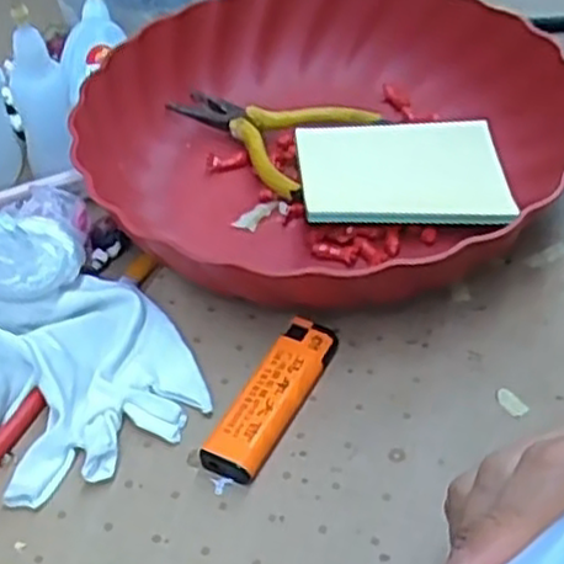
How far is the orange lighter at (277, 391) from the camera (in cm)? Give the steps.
Edges: (317, 323), (218, 475)
Physical span parallel to the image plane ≈ 7.6 cm
Span in the image = √((317 − 218)² + (475 − 323)²) = 181 px
Focal length ≈ 850 px
Depth = focal length × physical span ÷ span in the image = 850 × 7.6 ÷ 181 = 35.7 cm
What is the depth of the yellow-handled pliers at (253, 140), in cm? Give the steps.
Edges: (171, 103), (376, 123)
Physical span parallel to the image plane ≈ 11.0 cm
Span in the image = √((376 − 171)² + (123 − 103)²) = 206 px
Depth = focal length × physical span ÷ span in the image = 850 × 11.0 ÷ 206 = 45.4 cm
